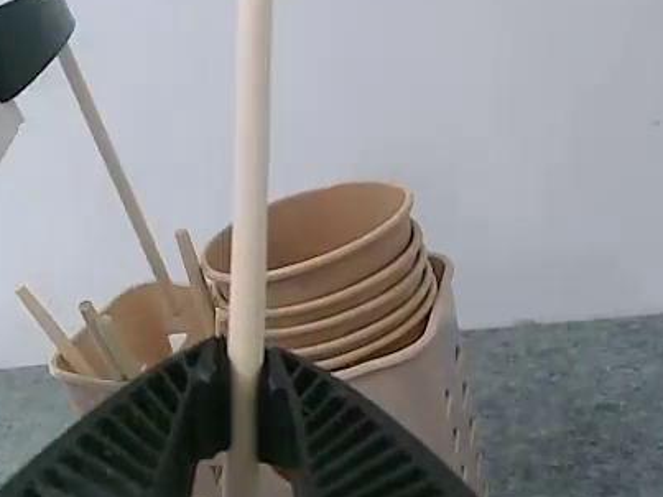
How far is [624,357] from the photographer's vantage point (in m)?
0.461

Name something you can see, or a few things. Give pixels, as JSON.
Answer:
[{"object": "cups", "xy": [311, 252]}]

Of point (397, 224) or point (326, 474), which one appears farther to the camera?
point (397, 224)

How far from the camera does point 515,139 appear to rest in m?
0.481

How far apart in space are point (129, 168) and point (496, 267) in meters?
0.281

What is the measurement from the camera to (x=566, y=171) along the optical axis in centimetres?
48.3

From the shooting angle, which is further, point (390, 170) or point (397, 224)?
point (390, 170)

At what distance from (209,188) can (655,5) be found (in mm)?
315

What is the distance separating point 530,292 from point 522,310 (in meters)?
0.015

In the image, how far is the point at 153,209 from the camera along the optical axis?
571 mm

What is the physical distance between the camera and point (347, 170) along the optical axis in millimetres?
518

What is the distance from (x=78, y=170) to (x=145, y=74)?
104 mm

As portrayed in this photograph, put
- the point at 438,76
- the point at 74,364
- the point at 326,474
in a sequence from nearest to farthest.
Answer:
the point at 326,474 < the point at 74,364 < the point at 438,76

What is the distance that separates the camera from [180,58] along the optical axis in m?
0.511

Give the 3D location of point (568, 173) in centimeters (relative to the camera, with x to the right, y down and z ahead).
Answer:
(15.1, -4.8, 48.3)

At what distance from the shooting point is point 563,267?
51.4 cm

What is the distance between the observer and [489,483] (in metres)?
0.393

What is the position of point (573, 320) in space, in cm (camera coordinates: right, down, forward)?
(16.6, 4.9, 52.4)
